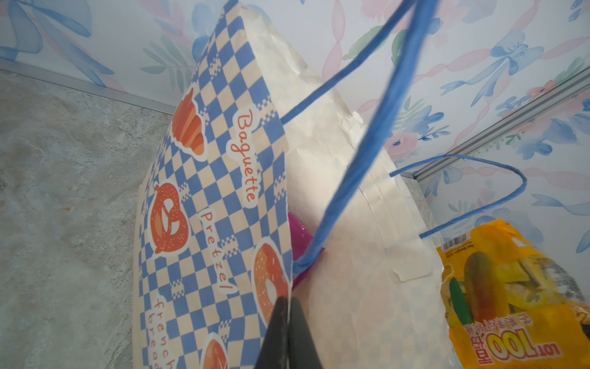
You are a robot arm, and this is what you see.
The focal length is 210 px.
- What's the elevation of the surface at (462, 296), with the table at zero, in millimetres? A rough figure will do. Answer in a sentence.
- It's 161 millimetres up.
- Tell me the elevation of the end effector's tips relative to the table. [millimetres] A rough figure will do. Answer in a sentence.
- The drop is 253 millimetres.
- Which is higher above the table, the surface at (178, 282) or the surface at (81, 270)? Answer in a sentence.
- It's the surface at (178, 282).
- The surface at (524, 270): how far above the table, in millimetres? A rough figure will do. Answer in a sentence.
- It's 235 millimetres up.
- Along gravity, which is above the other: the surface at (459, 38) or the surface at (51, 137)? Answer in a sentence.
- The surface at (459, 38) is higher.
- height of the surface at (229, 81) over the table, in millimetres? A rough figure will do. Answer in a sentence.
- Its height is 264 millimetres.
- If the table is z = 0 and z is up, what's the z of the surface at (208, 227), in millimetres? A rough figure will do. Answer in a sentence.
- Its height is 201 millimetres.
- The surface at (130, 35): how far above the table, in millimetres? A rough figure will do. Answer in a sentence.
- Its height is 88 millimetres.
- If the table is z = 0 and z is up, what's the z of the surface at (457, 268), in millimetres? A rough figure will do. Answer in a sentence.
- Its height is 167 millimetres.
